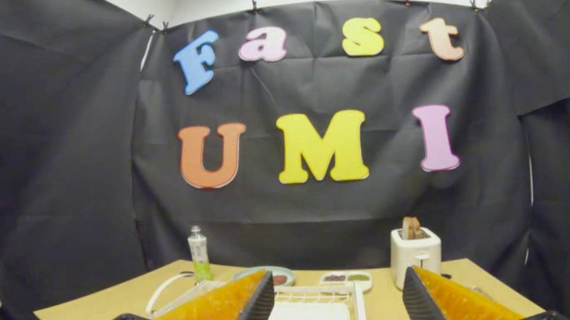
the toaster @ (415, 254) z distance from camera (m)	0.59
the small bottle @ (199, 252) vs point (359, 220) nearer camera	small bottle @ (199, 252)
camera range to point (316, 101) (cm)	106
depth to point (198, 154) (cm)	111
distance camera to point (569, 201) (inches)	21
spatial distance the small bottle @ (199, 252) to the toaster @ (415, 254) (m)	0.62
